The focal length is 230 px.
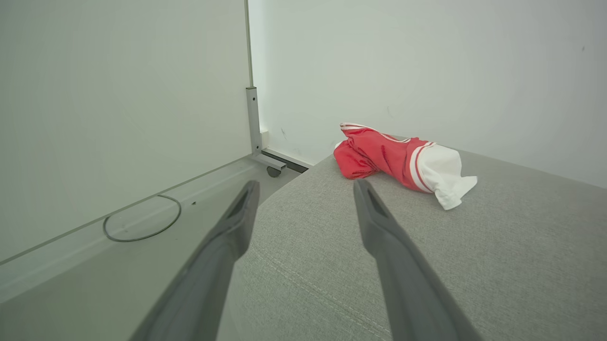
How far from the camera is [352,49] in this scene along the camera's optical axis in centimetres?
74.5

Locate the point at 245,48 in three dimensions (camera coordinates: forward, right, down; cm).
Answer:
(86.6, -22.7, -50.5)

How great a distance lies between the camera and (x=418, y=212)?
1.026 feet

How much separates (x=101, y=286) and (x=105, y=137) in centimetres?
39.1

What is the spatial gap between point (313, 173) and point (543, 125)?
600 millimetres

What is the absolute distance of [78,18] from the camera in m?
0.48

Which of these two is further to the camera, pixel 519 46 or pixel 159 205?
pixel 159 205

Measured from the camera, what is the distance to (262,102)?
3.449ft

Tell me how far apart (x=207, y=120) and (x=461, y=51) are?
2.676 ft

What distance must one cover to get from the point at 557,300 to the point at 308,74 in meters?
0.87

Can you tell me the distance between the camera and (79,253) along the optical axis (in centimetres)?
63.4

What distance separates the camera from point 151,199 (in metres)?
0.81

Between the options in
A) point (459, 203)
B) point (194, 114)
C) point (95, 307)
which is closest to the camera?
point (459, 203)

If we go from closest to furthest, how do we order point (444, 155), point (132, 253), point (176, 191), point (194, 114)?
point (444, 155), point (132, 253), point (194, 114), point (176, 191)

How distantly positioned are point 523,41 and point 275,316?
0.77m

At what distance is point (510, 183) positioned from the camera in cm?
36.3

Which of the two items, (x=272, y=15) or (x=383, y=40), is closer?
(x=383, y=40)

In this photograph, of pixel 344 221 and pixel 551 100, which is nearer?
pixel 344 221

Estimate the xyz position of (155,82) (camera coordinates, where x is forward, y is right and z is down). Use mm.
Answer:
(661, -441, -289)

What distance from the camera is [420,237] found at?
0.916 feet

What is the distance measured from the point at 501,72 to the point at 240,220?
2.485 ft

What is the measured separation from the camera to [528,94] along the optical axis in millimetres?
542

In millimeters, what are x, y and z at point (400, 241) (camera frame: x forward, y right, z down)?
(76, 32, 20)
